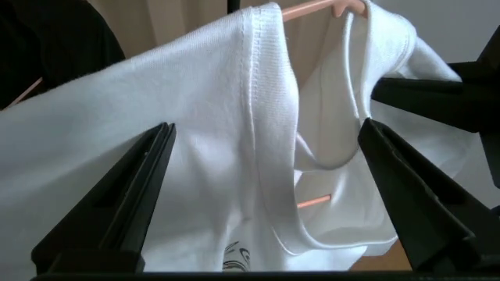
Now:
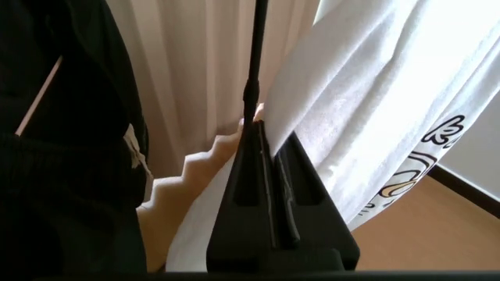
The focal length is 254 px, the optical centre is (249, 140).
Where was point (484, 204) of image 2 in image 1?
out of view
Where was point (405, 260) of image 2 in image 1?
out of view
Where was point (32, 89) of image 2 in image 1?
[4, 94]
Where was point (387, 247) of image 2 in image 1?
out of view
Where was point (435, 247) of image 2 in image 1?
out of view
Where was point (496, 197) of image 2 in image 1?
out of view
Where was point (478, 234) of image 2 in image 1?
out of view
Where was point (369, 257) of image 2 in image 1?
out of view
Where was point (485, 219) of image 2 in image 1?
out of view
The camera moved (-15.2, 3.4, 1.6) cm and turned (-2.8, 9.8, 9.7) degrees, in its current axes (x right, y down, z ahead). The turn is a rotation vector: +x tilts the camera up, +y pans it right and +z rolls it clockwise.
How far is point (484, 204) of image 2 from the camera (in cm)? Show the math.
Match in image 1: out of view, so can't triangulate
Depth ≈ 120.2 cm
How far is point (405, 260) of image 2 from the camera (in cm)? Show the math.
Match in image 1: out of view, so can't triangulate
Depth ≈ 105.6 cm
